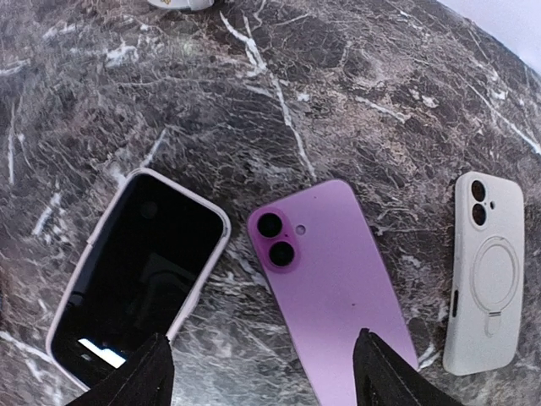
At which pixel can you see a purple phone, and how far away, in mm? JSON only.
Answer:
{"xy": [338, 288], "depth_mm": 163}

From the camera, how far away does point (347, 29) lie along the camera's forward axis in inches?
8.48

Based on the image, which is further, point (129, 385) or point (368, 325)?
point (368, 325)

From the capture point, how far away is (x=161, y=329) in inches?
5.90

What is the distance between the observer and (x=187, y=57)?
0.202 meters

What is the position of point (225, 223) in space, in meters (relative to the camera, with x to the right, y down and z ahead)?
(-0.021, 0.011, 0.164)

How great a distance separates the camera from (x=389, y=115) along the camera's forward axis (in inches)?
7.77

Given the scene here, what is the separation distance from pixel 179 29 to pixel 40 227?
7.63 inches

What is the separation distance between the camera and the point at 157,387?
8.2 cm

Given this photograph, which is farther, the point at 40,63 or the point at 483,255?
the point at 40,63

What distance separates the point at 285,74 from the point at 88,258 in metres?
0.186

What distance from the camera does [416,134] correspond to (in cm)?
19.5

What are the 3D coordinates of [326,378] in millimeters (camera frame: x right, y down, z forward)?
(39, 106, 151)

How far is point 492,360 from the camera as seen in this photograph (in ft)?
0.486

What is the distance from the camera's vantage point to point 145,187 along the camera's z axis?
16.8cm

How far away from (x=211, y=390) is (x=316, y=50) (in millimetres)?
256

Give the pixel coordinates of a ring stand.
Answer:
(486, 271)

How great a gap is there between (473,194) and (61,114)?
0.327 m

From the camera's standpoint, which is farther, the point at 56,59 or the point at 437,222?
the point at 56,59
